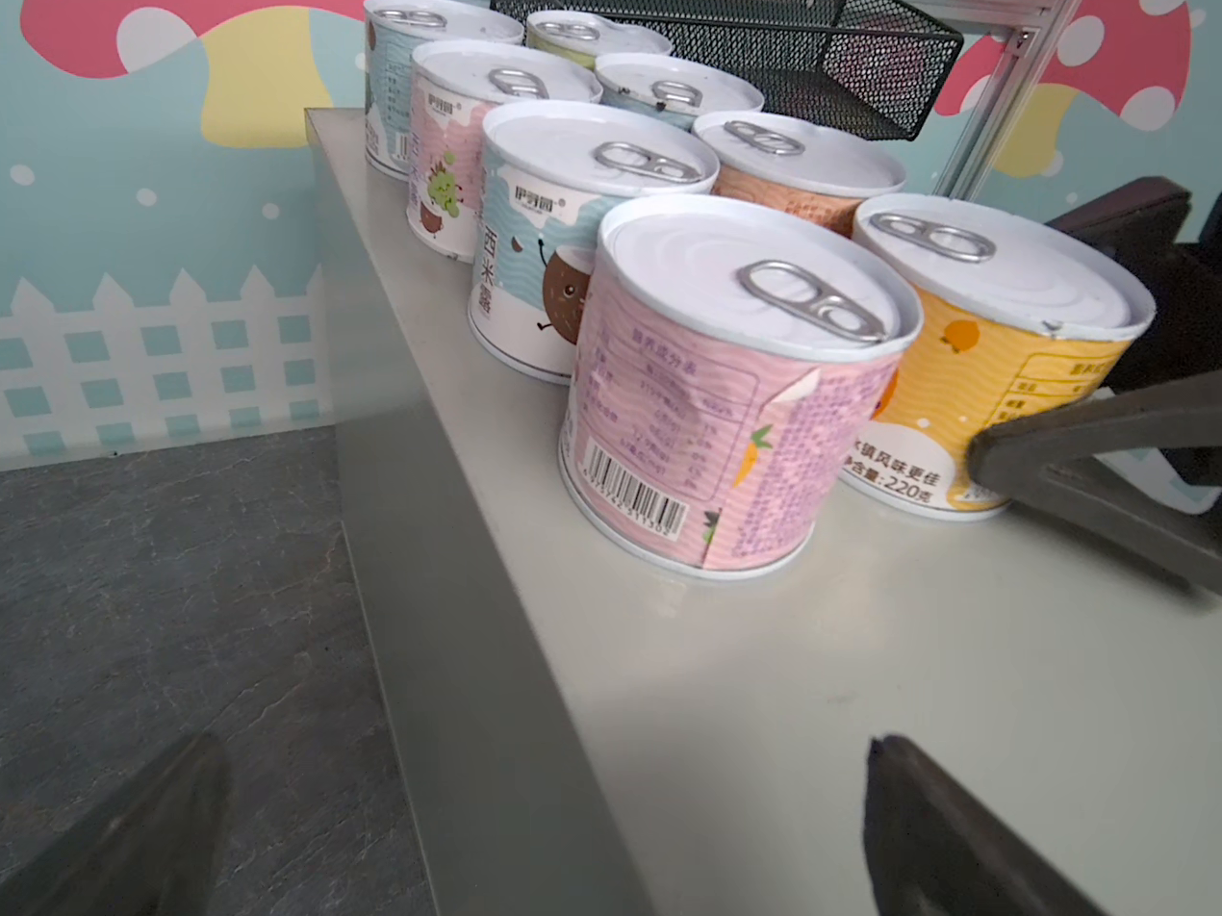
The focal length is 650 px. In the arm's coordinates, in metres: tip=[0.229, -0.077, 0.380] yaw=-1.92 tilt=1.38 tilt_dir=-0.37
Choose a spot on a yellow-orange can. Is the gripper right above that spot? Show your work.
Yellow-orange can: pixel (1033, 308)
Spot straight below the gripper: (519, 853)
Gap right in the image ≈ 0.116 m
Gap up in the image ≈ 0.092 m
Image right, in the arm's axes = (cos(yaw), sin(yaw)) = (cos(-1.92), sin(-1.92)) = (-0.342, -0.940)
Image up, in the arm's axes = (-sin(yaw), cos(yaw)) = (0.940, -0.342)
Move = gap right × image right + gap up × image up = 0.116 × (-0.342, -0.940) + 0.092 × (0.940, -0.342) = (0.047, -0.141) m
New position = tip + move = (0.229, -0.077) + (0.047, -0.141) = (0.276, -0.218) m
Length of the move = √(0.047² + (-0.141)²) = 0.149 m
Lined up (within 0.02 m)? 0.149 ≥ 0.02, so no
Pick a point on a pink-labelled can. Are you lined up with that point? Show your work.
Pink-labelled can: pixel (751, 323)
Spot straight below the gripper: (519, 853)
Gap right in the image ≈ 0.039 m
Gap up in the image ≈ 0.068 m
Image right, in the arm's axes = (cos(yaw), sin(yaw)) = (cos(-1.92), sin(-1.92)) = (-0.342, -0.940)
Image up, in the arm's axes = (-sin(yaw), cos(yaw)) = (0.940, -0.342)
Move = gap right × image right + gap up × image up = 0.039 × (-0.342, -0.940) + 0.068 × (0.940, -0.342) = (0.051, -0.060) m
New position = tip + move = (0.229, -0.077) + (0.051, -0.060) = (0.280, -0.137) m
Length of the move = √(0.051² + (-0.060)²) = 0.079 m
Lined up (within 0.02 m)? 0.079 ≥ 0.02, so no
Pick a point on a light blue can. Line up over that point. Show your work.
Light blue can: pixel (572, 155)
Spot straight below the gripper: (519, 853)
Gap right in the image ≈ 0.006 m
Gap up in the image ≈ 0.152 m
Image right, in the arm's axes = (cos(yaw), sin(yaw)) = (cos(-1.92), sin(-1.92)) = (-0.342, -0.940)
Image up, in the arm's axes = (-sin(yaw), cos(yaw)) = (0.940, -0.342)
Move = gap right × image right + gap up × image up = 0.006 × (-0.342, -0.940) + 0.152 × (0.940, -0.342) = (0.141, -0.058) m
New position = tip + move = (0.229, -0.077) + (0.141, -0.058) = (0.370, -0.135) m
Length of the move = √(0.141² + (-0.058)²) = 0.152 m
Lined up to begin with (within 0.02 m)? 0.152 ≥ 0.02, so no
